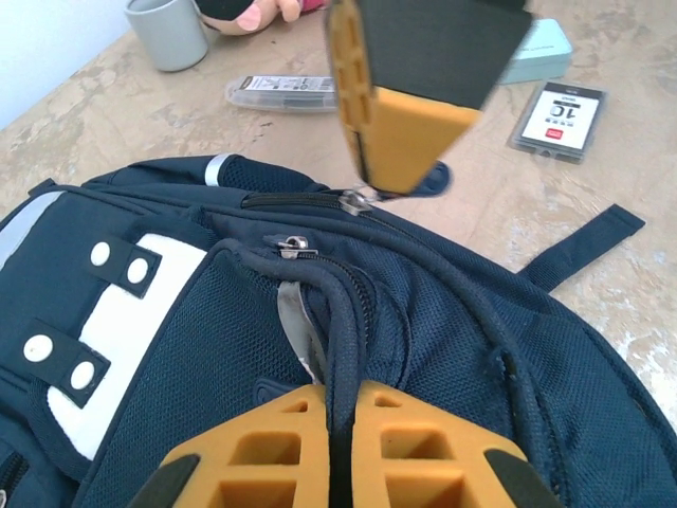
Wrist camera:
[request] I'd like the distance from the camera to the surface at <119, 137>. No need to be exact.
[reply] Approximately 0.44m.
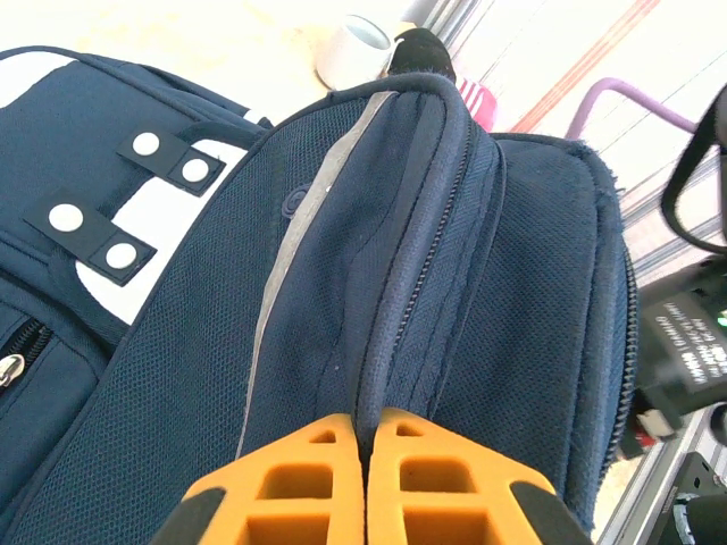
[request] I'd like the distance from the camera to the surface at <92, 100>. No need to be exact.
[reply] Approximately 0.27m.
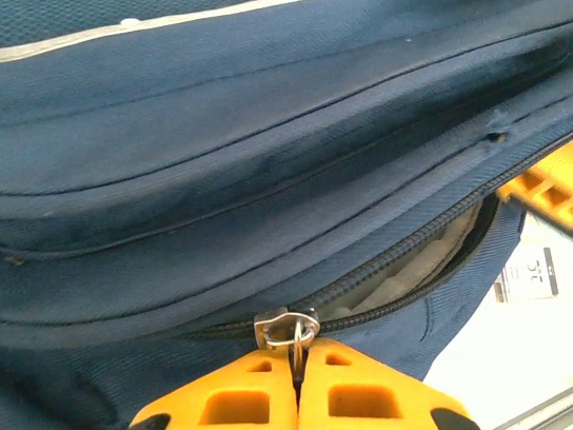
[request] I'd like the distance from the camera to the surface at <526, 307>. No need to be exact.
[reply] Approximately 0.37m.
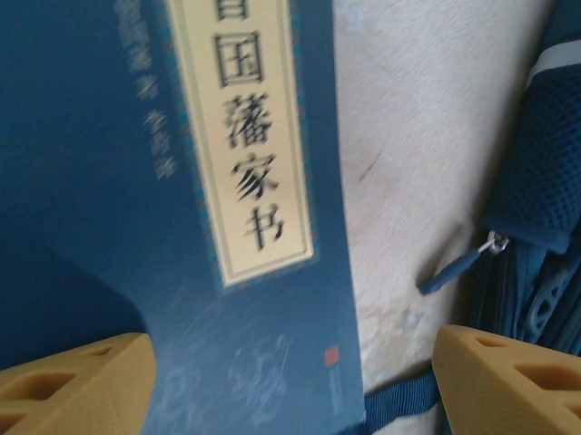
[request] I'd like the distance from the camera to the surface at <421, 262>. No need to be exact.
[reply] Approximately 0.16m.
